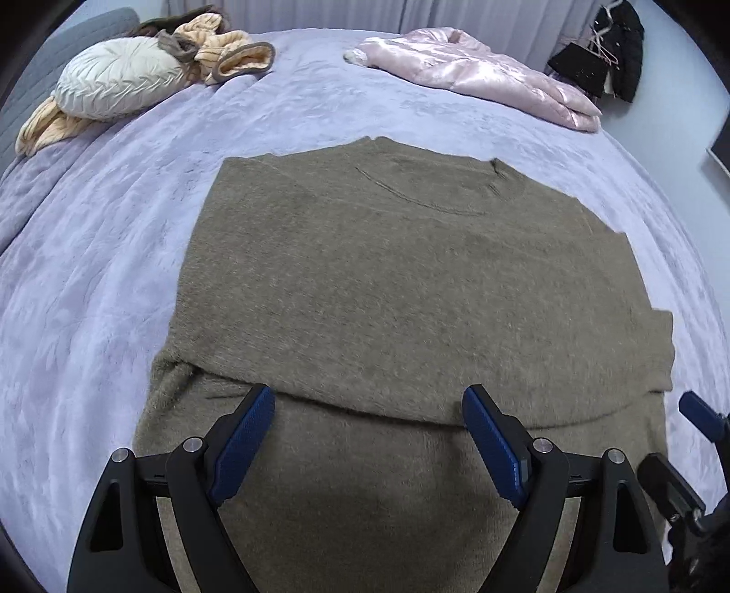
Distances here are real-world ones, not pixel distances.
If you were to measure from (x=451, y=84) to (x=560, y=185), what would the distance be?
30.9 cm

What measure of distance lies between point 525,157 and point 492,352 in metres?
0.282

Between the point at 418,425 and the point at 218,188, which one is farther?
the point at 218,188

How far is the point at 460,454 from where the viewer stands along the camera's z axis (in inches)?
4.92

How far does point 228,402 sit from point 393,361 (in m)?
0.088

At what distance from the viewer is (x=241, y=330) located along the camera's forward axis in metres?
0.132

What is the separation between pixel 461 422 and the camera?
0.424ft

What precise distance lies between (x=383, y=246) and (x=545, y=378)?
13.1 cm

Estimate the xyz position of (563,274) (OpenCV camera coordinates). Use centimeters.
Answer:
(15.6, -2.9, 18.4)

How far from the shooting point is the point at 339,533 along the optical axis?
0.102 metres

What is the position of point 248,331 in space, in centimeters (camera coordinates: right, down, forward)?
(-5.9, 1.1, 13.2)

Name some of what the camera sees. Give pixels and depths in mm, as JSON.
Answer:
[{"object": "taupe-brown knit sweater", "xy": [410, 292], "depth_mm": 160}]

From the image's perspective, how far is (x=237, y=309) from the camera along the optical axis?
0.137 meters

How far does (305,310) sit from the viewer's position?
0.479 feet

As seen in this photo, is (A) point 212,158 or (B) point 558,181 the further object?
(B) point 558,181

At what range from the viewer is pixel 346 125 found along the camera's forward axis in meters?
0.259

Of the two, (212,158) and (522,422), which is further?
(212,158)

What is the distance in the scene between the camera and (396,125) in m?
0.266
